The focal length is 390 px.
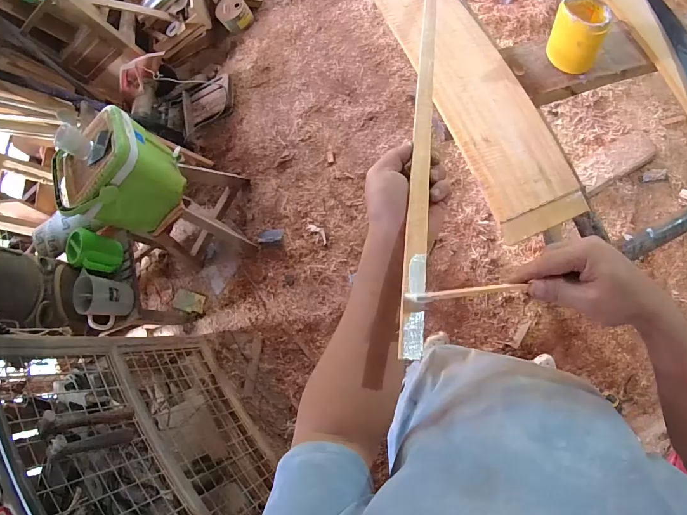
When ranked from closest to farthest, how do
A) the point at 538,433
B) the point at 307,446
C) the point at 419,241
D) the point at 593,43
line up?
the point at 538,433, the point at 307,446, the point at 419,241, the point at 593,43

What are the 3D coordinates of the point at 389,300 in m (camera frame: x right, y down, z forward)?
(0.046, 0.043, 0.391)

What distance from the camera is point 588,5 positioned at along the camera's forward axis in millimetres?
470

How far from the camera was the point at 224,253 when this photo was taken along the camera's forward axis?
158.1 centimetres

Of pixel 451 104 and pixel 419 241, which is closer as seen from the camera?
pixel 419 241

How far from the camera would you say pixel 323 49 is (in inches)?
66.92

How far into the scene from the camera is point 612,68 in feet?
1.840

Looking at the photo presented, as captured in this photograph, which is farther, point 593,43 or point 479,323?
point 479,323

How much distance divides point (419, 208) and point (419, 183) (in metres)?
0.031

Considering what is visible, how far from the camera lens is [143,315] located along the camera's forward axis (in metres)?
1.274

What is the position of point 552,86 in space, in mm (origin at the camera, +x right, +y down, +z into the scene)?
(357, -318, 579)

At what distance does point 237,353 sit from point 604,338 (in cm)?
141.7

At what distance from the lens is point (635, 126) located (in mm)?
1207

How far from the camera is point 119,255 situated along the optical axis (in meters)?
1.250

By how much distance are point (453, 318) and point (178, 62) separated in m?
1.841

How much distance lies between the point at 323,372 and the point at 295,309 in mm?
1132

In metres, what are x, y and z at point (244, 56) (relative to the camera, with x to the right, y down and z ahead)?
(-0.566, -1.035, 1.809)

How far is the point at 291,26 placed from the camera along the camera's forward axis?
5.765 feet

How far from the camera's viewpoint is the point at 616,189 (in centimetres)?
119.9

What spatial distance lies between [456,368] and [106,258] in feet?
4.149

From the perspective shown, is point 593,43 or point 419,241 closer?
point 419,241

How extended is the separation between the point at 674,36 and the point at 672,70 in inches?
4.05

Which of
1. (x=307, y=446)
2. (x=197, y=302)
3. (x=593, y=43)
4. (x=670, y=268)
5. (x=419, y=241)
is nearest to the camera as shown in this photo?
(x=307, y=446)
